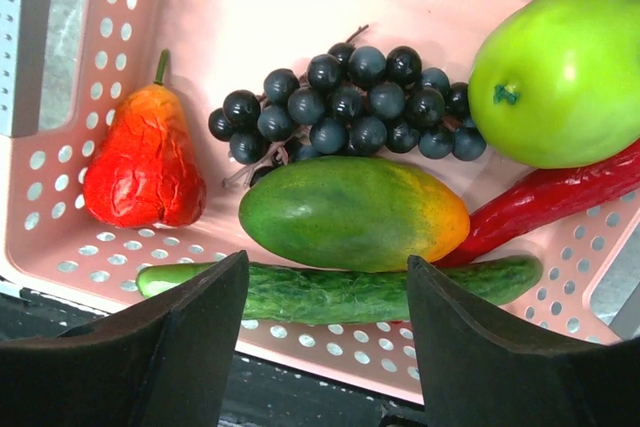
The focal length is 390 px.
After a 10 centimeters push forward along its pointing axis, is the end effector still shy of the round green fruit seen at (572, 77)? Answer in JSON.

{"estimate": false}

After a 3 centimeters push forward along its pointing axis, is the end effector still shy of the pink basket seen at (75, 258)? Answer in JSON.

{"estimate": false}

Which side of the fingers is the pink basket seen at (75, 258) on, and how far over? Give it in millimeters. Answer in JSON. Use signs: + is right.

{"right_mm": -122}

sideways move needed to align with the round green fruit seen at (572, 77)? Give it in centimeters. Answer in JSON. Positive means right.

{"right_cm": 9.4}

